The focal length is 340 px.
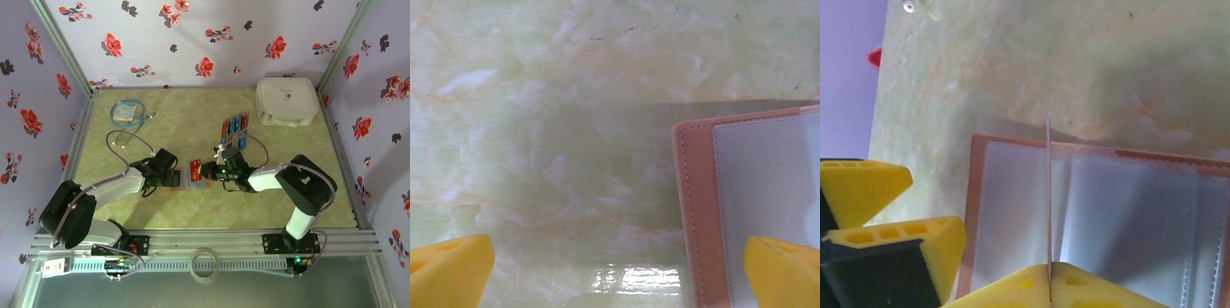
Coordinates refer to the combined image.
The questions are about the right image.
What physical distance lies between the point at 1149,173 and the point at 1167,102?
27 millimetres

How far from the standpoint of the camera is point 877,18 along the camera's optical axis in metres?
0.587

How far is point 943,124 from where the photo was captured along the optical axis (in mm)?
295

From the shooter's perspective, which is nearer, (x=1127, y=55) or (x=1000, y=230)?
(x=1127, y=55)

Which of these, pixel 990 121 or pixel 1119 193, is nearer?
pixel 1119 193

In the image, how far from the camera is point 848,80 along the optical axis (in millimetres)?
583

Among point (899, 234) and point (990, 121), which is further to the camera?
point (990, 121)

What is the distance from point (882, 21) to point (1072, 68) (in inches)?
21.18

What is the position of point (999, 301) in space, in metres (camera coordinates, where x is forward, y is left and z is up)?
(0.073, 0.005, -0.031)

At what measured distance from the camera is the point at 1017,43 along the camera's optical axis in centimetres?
20.6

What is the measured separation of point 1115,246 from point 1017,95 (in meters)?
0.106

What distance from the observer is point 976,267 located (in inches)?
9.00

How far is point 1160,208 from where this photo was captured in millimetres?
119

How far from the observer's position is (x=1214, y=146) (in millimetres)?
105

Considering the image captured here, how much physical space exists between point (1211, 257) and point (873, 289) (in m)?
0.125

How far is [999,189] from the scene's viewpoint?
21.2 centimetres

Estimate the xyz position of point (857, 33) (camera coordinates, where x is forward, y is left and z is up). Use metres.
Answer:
(0.577, 0.278, 0.200)
